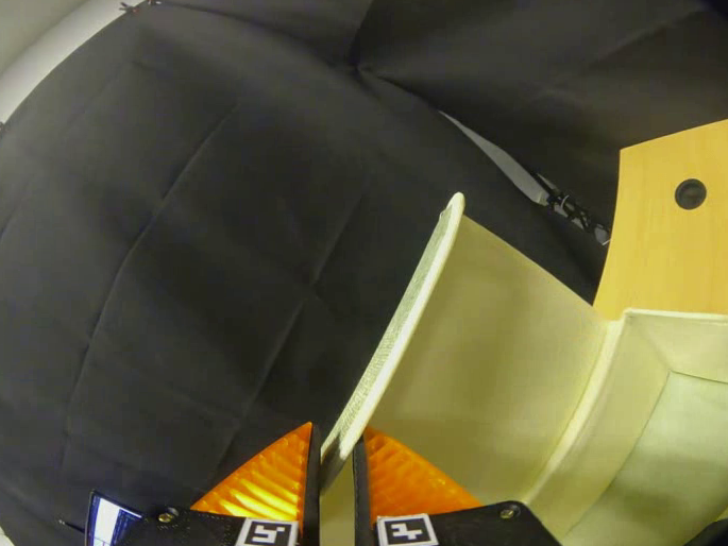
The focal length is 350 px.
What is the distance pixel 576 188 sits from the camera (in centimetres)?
80.0

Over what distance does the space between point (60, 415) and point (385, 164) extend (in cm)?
105.4

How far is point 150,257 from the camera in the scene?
2.039 ft

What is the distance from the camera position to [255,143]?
68.8 centimetres

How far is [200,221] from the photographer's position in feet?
2.147

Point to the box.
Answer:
[693, 425]

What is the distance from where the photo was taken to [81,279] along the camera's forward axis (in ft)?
1.883

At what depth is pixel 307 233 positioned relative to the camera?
712 millimetres

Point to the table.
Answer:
(693,242)

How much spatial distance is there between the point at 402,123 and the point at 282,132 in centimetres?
29.1

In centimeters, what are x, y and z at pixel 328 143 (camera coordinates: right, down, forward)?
(-7.4, -33.3, 73.2)

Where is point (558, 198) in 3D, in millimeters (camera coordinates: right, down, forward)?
(614, -274, 957)

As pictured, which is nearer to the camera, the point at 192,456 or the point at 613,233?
the point at 613,233

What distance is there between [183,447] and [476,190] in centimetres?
99.1

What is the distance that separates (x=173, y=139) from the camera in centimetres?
63.9

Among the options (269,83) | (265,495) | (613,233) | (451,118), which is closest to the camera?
(265,495)

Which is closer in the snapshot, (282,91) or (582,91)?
(582,91)

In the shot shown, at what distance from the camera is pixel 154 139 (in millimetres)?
626

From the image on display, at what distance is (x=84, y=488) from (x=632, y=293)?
1282 mm

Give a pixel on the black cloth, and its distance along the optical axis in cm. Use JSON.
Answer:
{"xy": [156, 265], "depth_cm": 62.6}

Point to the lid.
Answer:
(411, 318)
